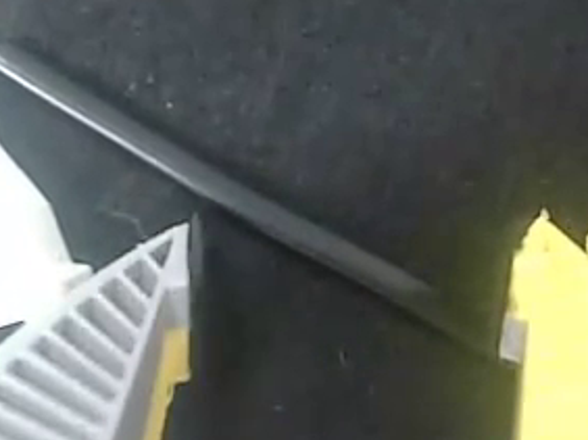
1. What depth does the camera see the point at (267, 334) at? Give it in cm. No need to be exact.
13 centimeters
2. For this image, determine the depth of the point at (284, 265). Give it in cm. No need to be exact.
13 centimeters
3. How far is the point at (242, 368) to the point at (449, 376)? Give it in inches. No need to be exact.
1 inch
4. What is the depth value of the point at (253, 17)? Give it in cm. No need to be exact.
12 centimeters
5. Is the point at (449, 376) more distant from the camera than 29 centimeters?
No
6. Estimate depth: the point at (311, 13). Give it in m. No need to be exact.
0.12 meters
